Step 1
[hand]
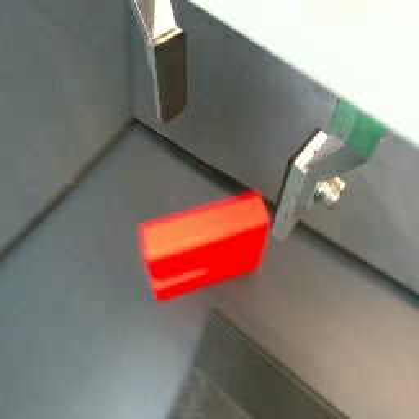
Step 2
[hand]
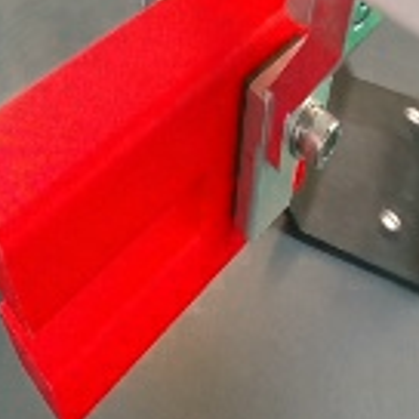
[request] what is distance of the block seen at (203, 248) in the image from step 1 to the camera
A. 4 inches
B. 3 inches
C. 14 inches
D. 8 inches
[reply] D
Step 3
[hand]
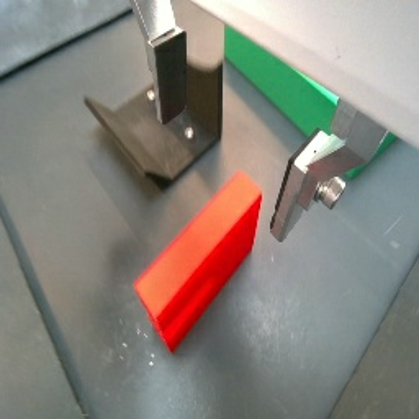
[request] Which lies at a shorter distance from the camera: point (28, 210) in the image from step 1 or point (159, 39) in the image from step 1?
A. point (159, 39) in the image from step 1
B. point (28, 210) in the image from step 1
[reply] A
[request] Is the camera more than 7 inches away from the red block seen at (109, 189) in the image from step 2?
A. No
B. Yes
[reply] A
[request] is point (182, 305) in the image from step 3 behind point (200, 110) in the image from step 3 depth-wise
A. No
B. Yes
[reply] A
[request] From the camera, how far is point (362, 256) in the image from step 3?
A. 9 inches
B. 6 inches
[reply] A
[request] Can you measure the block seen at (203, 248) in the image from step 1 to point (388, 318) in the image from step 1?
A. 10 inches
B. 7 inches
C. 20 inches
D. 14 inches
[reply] B
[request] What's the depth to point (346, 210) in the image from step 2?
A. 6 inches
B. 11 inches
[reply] B
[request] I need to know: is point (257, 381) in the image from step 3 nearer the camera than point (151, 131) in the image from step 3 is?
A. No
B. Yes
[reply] B
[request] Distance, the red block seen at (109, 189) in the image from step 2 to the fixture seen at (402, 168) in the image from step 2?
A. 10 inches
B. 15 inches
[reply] A
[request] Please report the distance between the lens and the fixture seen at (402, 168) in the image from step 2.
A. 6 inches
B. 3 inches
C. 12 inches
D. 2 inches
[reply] C
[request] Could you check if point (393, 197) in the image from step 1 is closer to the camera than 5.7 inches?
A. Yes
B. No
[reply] B
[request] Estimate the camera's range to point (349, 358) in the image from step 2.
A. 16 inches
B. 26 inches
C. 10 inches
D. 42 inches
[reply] C
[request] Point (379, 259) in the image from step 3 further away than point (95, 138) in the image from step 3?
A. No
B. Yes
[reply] A
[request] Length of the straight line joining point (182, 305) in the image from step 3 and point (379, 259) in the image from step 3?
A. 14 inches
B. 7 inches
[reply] B
